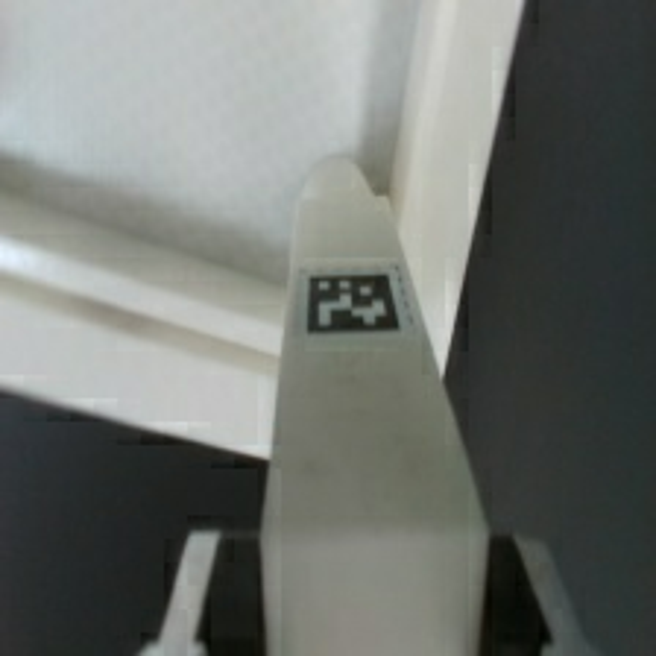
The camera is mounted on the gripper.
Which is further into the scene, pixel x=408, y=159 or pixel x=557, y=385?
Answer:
Between pixel x=408, y=159 and pixel x=557, y=385, the one lying at greater depth is pixel x=557, y=385.
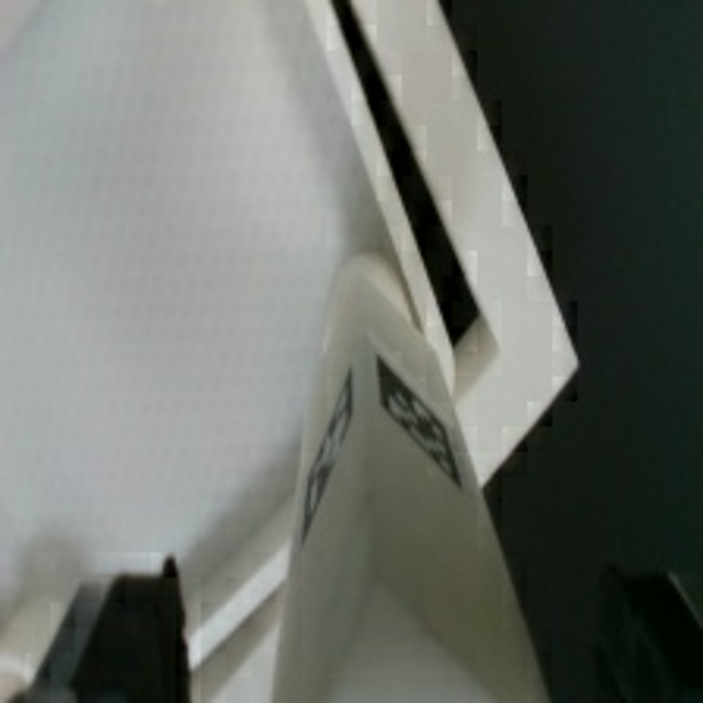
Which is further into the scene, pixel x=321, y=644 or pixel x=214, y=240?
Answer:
Between pixel x=321, y=644 and pixel x=214, y=240, the one lying at greater depth is pixel x=214, y=240.
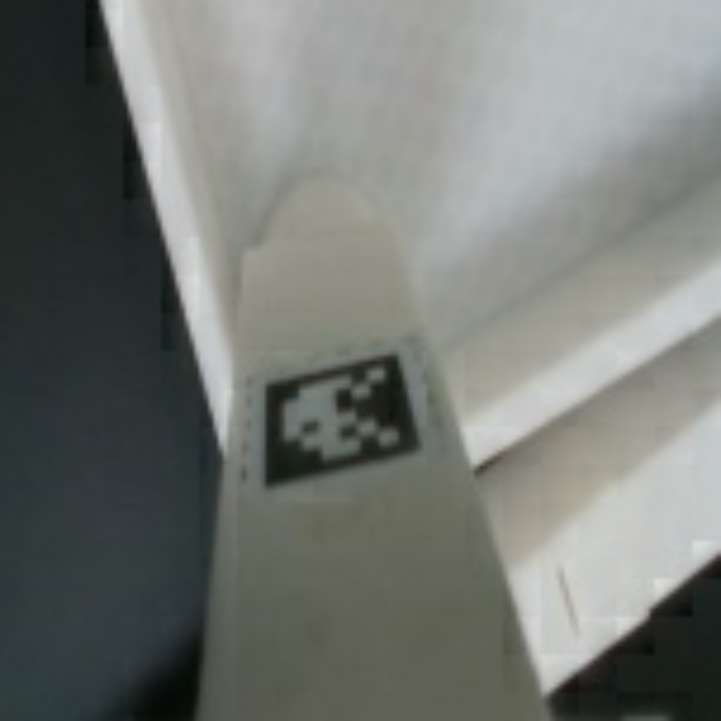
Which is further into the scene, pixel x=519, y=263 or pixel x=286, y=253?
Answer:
Between pixel x=519, y=263 and pixel x=286, y=253, the one lying at greater depth is pixel x=519, y=263.
